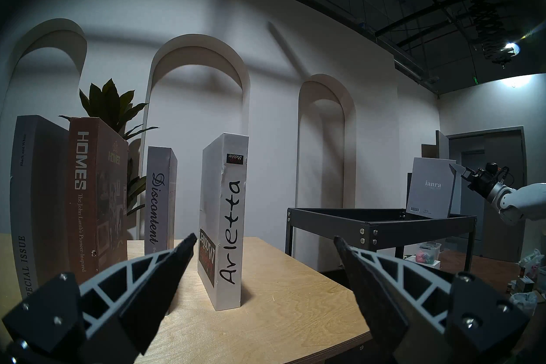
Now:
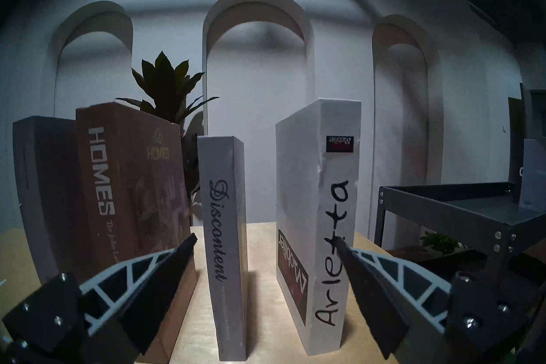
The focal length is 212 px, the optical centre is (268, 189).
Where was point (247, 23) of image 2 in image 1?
[192, 65]
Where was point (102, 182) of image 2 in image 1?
[81, 167]
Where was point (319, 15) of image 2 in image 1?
[256, 68]
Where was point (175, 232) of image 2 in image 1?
[117, 222]
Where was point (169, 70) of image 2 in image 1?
[114, 97]
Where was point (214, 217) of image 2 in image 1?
[153, 197]
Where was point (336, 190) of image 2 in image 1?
[232, 186]
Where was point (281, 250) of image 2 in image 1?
[200, 245]
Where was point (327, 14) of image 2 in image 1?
[264, 68]
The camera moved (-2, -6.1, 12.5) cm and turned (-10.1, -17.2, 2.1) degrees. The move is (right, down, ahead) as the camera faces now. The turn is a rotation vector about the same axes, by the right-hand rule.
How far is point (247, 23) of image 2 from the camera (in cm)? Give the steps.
Same point in image 1: (192, 65)
Lens distortion: too large to triangulate
Depth by eye ≈ 152.0 cm
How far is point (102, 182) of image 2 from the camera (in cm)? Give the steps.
Same point in image 1: (81, 167)
Lens distortion: too large to triangulate
Depth by eye ≈ 16.2 cm
